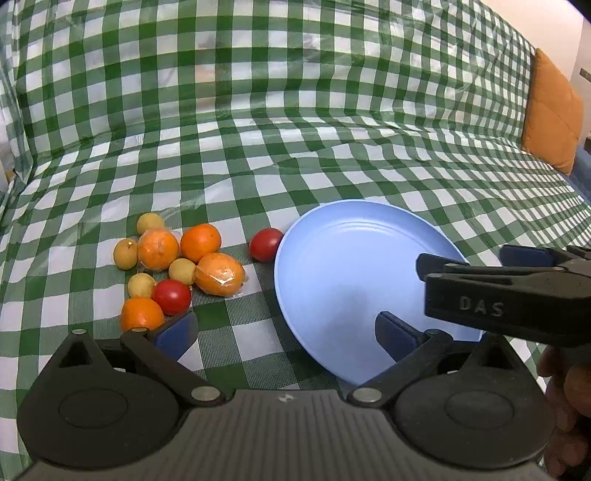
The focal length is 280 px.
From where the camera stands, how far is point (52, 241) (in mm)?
218

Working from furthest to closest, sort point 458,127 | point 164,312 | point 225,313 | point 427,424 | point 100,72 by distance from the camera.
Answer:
point 458,127, point 100,72, point 225,313, point 164,312, point 427,424

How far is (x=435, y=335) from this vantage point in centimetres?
8.7

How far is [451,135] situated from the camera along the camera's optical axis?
546mm

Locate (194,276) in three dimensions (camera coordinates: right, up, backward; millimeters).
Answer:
(-77, -25, -215)

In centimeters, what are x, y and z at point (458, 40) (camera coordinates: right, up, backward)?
(41.4, 50.0, -42.1)

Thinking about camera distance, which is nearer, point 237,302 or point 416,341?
point 416,341

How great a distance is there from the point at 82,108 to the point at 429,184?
0.564 m

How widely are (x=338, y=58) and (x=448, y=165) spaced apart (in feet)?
0.923

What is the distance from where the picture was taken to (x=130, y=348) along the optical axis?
7.4cm

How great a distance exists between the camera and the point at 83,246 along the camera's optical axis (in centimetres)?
22.5

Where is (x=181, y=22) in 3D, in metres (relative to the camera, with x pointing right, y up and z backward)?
(-0.162, 0.339, -0.286)

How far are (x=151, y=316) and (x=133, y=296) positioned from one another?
3.7cm

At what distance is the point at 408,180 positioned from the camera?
14.46 inches

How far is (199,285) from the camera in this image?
21.1cm

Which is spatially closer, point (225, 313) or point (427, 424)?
point (427, 424)

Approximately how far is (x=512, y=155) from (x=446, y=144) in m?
0.336

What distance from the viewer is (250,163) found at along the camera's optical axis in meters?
0.347

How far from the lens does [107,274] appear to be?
21.4 cm

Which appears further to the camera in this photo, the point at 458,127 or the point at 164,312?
the point at 458,127

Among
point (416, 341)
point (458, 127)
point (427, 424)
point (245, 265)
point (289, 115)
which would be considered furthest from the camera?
point (458, 127)

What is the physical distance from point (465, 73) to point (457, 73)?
3.5 centimetres

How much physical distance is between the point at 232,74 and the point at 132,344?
438 millimetres
